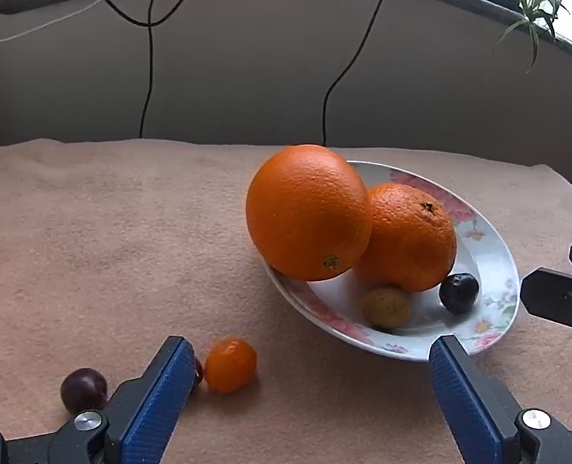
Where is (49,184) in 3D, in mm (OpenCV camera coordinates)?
(-193, -39, 274)

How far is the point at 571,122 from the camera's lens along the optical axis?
0.625 meters

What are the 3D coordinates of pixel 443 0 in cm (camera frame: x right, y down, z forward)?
(20.9, -31.7, 43.3)

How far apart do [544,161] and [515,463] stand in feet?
2.700

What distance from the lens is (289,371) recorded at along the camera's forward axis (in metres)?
0.198

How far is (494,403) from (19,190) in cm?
33.3

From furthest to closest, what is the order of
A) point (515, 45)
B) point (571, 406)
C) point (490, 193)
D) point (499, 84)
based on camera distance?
point (499, 84)
point (515, 45)
point (490, 193)
point (571, 406)

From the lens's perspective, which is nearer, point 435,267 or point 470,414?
point 470,414

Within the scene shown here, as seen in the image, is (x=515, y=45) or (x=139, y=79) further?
(x=515, y=45)

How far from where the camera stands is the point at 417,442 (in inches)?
6.70

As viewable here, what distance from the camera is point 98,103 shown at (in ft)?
1.412

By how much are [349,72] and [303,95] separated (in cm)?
6.8

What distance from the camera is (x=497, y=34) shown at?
1.561 ft

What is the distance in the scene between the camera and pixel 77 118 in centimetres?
43.8

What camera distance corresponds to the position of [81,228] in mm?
247

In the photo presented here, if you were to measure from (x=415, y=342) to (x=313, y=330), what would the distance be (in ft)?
0.193

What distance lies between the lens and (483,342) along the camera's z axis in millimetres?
189

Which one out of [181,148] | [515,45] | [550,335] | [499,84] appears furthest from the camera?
[499,84]

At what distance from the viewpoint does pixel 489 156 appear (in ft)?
2.088

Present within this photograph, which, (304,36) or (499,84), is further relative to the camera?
(499,84)

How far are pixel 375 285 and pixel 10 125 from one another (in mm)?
501

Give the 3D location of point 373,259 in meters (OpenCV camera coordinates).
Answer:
(0.049, 0.015, 0.218)

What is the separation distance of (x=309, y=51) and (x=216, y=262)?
324 mm
